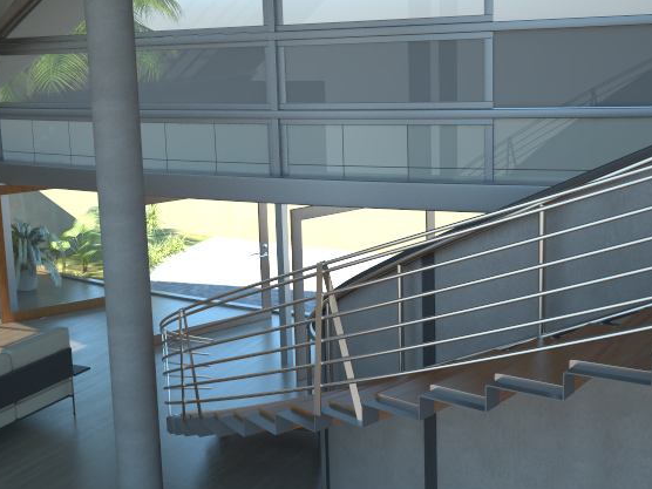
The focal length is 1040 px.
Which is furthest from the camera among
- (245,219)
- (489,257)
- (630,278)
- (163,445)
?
(245,219)

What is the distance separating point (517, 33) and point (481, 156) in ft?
4.27

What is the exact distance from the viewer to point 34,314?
14677mm

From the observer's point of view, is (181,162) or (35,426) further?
(181,162)

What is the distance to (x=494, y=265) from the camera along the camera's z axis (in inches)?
238

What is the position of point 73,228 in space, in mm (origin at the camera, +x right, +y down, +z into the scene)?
(-3660, -237, 14819)

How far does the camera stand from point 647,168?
159 inches

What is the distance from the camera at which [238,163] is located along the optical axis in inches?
483

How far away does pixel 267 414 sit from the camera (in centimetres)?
601

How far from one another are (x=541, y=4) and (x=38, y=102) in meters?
6.95

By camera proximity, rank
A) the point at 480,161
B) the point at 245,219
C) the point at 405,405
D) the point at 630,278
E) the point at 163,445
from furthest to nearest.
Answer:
the point at 245,219, the point at 480,161, the point at 163,445, the point at 630,278, the point at 405,405

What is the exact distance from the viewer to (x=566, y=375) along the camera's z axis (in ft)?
14.5

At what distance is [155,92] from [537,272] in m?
7.85

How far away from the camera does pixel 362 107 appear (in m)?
11.4

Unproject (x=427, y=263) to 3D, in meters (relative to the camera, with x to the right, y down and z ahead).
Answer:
(0.62, 0.11, 6.47)

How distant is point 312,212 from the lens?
11650 millimetres

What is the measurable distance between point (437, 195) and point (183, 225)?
3.80 m

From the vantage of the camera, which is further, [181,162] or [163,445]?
[181,162]

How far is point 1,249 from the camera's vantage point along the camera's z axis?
14.3 metres

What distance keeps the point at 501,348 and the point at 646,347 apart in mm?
1405

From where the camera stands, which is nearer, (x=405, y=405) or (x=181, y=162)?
(x=405, y=405)

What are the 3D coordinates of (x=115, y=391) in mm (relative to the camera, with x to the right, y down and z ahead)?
(-1744, 1216, 8528)

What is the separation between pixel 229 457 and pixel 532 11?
17.4 ft
